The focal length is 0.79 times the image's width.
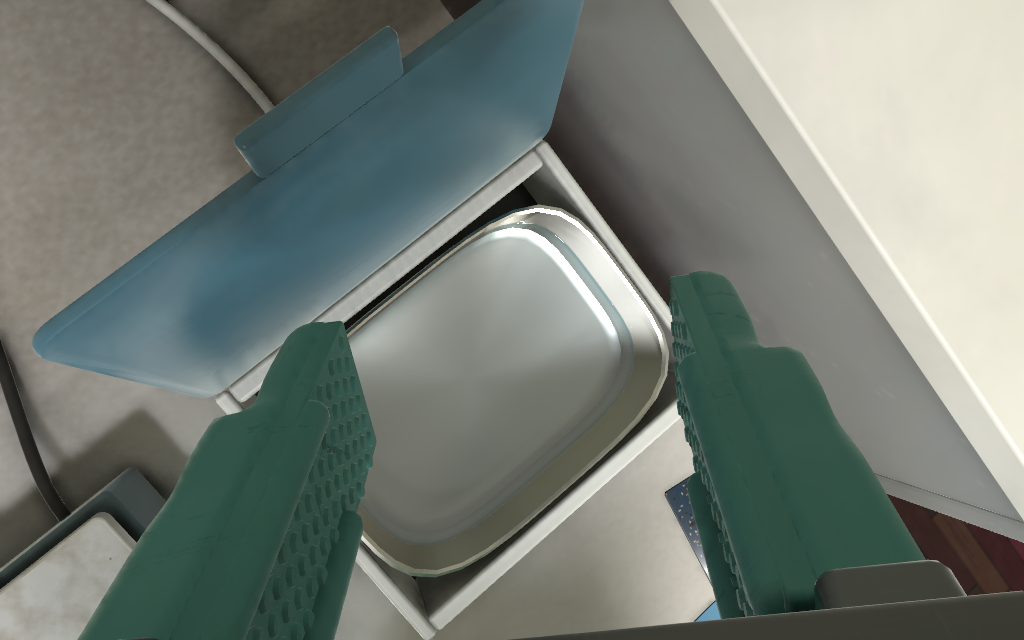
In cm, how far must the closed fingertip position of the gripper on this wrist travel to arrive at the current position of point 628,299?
19.1

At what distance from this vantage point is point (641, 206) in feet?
1.58

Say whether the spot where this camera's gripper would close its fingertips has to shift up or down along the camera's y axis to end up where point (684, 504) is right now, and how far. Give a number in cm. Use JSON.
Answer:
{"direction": "down", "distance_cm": 9.1}

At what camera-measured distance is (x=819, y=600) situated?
0.08m

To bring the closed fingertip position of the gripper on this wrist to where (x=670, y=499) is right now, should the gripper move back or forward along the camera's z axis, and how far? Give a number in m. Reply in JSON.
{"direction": "forward", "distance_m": 0.285}

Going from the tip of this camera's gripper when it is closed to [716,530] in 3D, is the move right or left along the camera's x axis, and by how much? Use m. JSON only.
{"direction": "right", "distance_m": 0.029}

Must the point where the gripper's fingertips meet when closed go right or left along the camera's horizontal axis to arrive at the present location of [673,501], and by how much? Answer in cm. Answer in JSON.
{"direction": "right", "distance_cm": 8.6}

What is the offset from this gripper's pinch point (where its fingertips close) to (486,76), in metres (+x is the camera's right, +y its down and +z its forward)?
(-0.007, -0.073, 0.065)

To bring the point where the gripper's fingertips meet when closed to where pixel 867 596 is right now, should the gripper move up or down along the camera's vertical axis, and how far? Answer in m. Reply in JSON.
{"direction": "down", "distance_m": 0.017}

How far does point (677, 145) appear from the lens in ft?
1.29

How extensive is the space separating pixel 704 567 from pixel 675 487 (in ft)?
0.16

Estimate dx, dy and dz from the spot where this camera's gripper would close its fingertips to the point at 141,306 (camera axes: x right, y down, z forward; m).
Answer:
(-0.085, -0.011, 0.033)

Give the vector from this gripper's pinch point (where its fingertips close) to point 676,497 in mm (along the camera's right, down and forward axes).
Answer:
(88, 87, 286)

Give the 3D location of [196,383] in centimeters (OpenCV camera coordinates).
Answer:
(-10.1, 2.0, 26.2)

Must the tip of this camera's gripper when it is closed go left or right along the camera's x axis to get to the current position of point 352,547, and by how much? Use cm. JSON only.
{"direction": "left", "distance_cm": 2.6}

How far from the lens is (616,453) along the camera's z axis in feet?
1.09

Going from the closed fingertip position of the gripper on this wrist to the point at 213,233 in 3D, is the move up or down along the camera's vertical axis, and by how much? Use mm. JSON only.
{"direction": "up", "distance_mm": 27}

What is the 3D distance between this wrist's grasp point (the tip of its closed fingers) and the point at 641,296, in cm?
18.6
